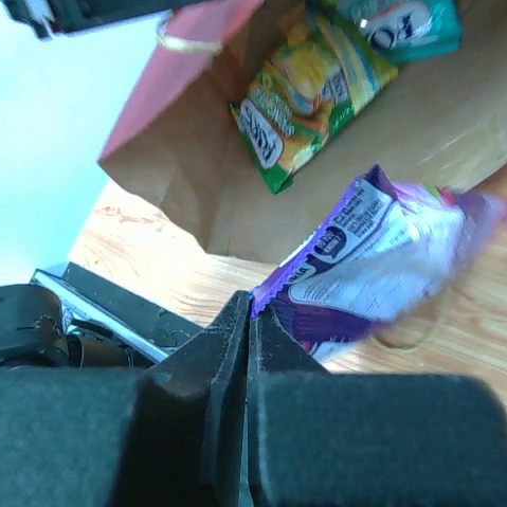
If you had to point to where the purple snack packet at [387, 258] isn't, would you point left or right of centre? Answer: left
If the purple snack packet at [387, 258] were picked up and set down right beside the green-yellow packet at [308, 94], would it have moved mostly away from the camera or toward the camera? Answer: away from the camera
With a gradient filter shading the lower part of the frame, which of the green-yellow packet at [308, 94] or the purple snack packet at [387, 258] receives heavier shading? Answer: the purple snack packet
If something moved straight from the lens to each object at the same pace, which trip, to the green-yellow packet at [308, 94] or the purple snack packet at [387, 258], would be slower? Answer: the green-yellow packet
